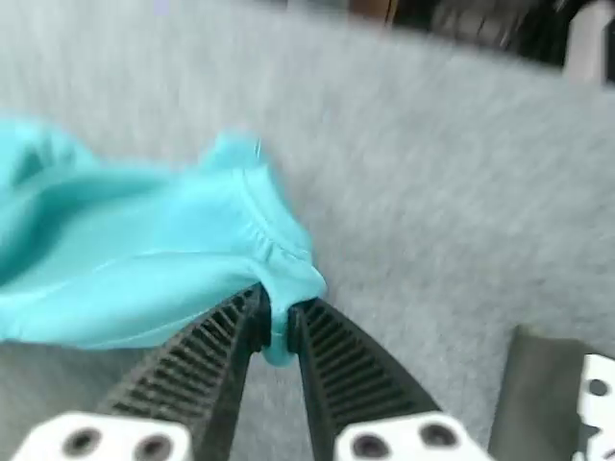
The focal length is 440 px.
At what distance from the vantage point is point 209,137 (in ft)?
1.08

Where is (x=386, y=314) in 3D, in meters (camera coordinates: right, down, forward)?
(0.056, 0.059, 0.288)

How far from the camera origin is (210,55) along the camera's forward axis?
0.35 meters

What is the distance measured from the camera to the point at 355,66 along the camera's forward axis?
0.34 meters

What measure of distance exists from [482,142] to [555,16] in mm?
1188

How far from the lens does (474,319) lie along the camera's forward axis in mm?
284

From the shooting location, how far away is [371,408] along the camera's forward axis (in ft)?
0.28

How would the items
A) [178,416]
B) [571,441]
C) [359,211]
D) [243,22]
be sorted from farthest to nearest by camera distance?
1. [243,22]
2. [359,211]
3. [571,441]
4. [178,416]

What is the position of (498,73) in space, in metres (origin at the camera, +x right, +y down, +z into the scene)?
(0.148, -0.115, 0.331)

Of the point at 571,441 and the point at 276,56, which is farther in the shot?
the point at 276,56

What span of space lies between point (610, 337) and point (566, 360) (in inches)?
1.88

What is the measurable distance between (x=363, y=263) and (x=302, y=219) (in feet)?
0.17

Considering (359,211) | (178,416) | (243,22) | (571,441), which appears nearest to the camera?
(178,416)

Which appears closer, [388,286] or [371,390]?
[371,390]

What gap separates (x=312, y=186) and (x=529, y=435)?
202 millimetres

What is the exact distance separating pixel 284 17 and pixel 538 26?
117.3cm

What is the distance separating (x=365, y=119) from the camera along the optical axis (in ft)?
1.07

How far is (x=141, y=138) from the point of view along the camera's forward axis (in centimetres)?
33.4

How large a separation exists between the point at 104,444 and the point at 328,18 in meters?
0.35

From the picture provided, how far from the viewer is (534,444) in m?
0.24

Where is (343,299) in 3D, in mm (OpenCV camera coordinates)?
(28, 49, 293)

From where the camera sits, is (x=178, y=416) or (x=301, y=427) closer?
(x=178, y=416)

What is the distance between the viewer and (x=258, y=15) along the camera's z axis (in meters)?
0.36
